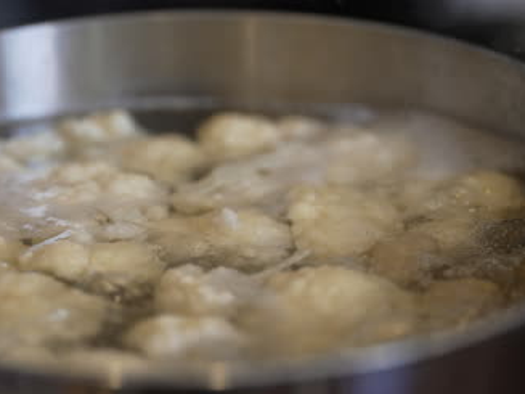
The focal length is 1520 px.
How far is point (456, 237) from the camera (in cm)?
51.1
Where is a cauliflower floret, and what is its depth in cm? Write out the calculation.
Pixel: (328, 311)
Edges: (246, 314), (410, 306)
Apparent size = sqrt((410 - 246)^2 + (314 - 306)^2) = 164 px
Real size: about 5.0 cm
Depth = focal length * real size / apparent size = 1520 * 5.0 / 164 = 46.3 cm
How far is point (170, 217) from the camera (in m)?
0.533
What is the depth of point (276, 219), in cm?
53.0
